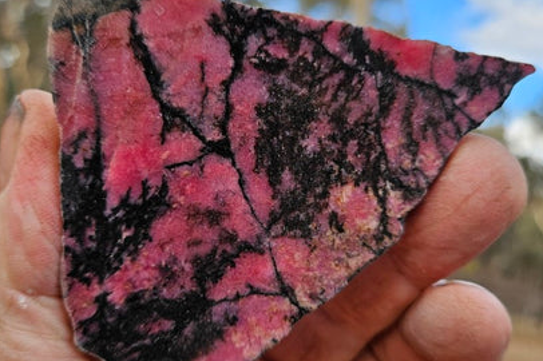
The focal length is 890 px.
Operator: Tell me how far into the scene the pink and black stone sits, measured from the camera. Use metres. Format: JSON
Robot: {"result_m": 0.196}
